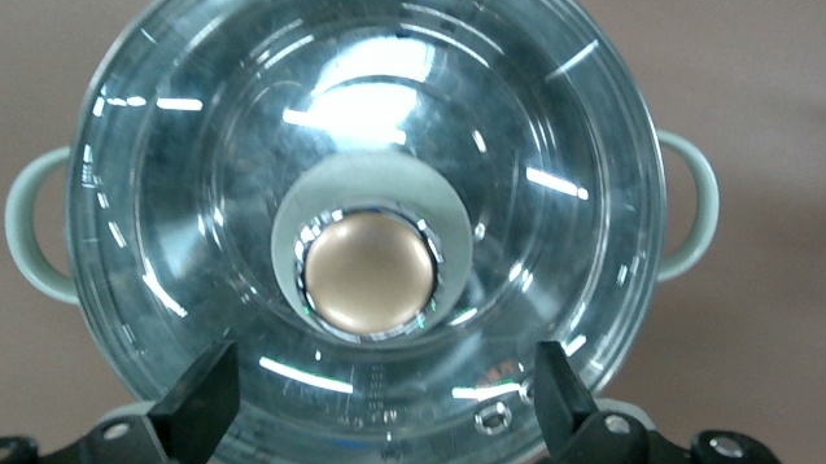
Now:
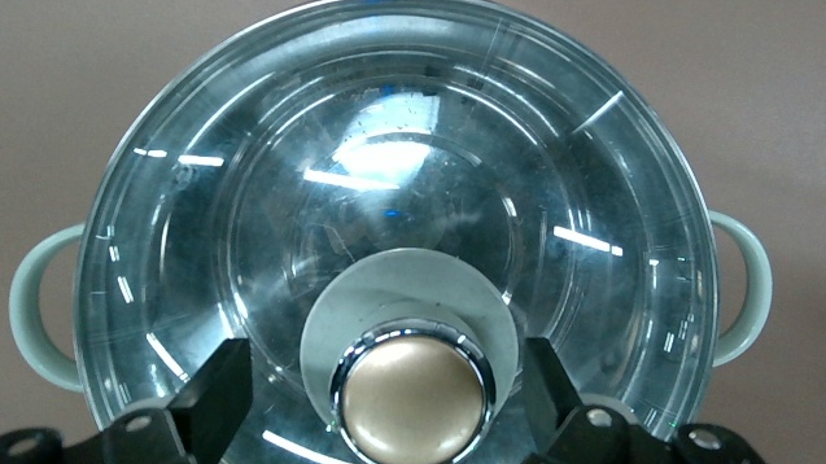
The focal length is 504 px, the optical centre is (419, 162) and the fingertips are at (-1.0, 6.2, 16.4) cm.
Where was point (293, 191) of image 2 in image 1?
[271, 130]
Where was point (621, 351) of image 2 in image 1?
[578, 281]
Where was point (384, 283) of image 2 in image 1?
[348, 180]
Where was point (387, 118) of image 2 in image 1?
[363, 61]
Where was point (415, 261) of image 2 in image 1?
[381, 161]
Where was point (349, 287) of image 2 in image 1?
[316, 185]
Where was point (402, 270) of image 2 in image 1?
[367, 168]
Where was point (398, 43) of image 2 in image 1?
out of view
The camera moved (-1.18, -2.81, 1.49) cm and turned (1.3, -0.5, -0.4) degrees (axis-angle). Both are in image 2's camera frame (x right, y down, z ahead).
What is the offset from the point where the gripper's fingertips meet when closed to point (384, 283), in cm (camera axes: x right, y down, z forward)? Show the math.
Match in image 1: (348, 180)
Lens distortion: small
With the camera's turn undone = (348, 180) rotated by (-1.3, 0.5, 0.4) degrees = (352, 191)
Shift in y = 191 − 283 = -92 px
Pixels from centre = 191 − 162 = 29 px
Depth = (focal length × move down − pixels from centre × move ahead) ÷ shift = (504 × (-2.81) − 29 × 1.49) ÷ (-92) = (-1416.24 − 43.21) ÷ (-92) = -1459.45 ÷ (-92) = 15.9 cm
Right of the camera = (x − centre x) × depth ÷ focal length = (384 − 419) × 15.9 ÷ 504 = -1.1 cm
Down from the camera = (y − centre y) × depth ÷ focal length = (283 − 162) × 15.9 ÷ 504 = 3.8 cm
From the fingertips = (right, down, depth) − fingertips = (-1.1, 3.8, 15.9) − (-1.0, 6.2, 16.4) = (-0.1, -2.4, -0.5) cm
Would the fingertips close on that exact spot? no
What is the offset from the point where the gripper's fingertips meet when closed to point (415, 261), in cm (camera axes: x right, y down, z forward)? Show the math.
Match in image 1: (381, 161)
Lens distortion: small
With the camera's turn undone = (381, 161) rotated by (-1.3, 0.5, 0.4) degrees = (385, 172)
Shift in y = 172 − 261 = -89 px
Pixels from centre = 172 − 162 = 10 px
Depth = (focal length × move down − pixels from centre × move ahead) ÷ shift = (504 × (-2.81) − 10 × 1.49) ÷ (-89) = (-1416.24 − 14.9) ÷ (-89) = -1431.14 ÷ (-89) = 16.1 cm
Right of the camera = (x − centre x) × depth ÷ focal length = (415 − 419) × 16.1 ÷ 504 = -0.1 cm
Down from the camera = (y − centre y) × depth ÷ focal length = (261 − 162) × 16.1 ÷ 504 = 3.2 cm
From the fingertips = (right, down, depth) − fingertips = (-0.1, 3.2, 16.1) − (-1.0, 6.2, 16.4) = (0.9, -3.0, -0.3) cm
Would the fingertips close on that exact spot? no
